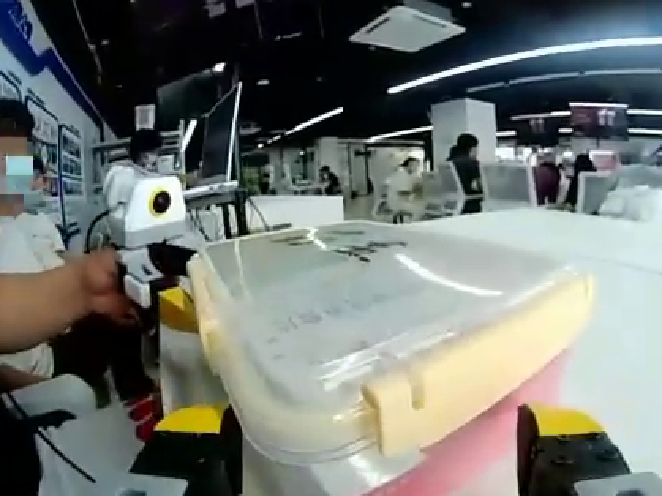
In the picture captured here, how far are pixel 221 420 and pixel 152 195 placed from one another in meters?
0.25

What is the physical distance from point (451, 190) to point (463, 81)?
8.306 feet

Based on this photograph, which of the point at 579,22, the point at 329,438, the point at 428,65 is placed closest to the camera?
the point at 329,438

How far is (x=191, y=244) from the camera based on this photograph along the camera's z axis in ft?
1.05

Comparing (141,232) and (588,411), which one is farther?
(141,232)

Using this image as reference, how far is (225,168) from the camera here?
742 millimetres

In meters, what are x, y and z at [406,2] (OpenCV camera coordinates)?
(0.602, -2.279, 2.425)

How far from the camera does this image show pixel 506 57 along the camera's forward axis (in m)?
3.37

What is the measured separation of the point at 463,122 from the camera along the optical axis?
4422 mm

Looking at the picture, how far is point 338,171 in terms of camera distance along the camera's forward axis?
5.14 meters

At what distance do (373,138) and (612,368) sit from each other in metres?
5.18

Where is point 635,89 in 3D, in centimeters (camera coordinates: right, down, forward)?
(426.2, -242.0, 289.9)

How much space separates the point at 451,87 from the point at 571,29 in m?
2.30

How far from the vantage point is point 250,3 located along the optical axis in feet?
2.24

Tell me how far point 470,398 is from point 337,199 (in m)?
2.23

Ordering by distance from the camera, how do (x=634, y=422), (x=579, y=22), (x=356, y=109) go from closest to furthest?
(x=634, y=422)
(x=579, y=22)
(x=356, y=109)

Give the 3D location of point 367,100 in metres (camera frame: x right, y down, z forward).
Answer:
(0.512, -2.311, 4.860)

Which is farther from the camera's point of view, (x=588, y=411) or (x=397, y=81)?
(x=397, y=81)

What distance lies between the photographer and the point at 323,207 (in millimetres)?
2228

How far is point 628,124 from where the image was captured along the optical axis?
7.169 ft

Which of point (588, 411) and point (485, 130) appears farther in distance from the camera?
point (485, 130)

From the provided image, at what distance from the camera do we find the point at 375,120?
4926 mm

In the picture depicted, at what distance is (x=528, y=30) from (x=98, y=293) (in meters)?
4.21
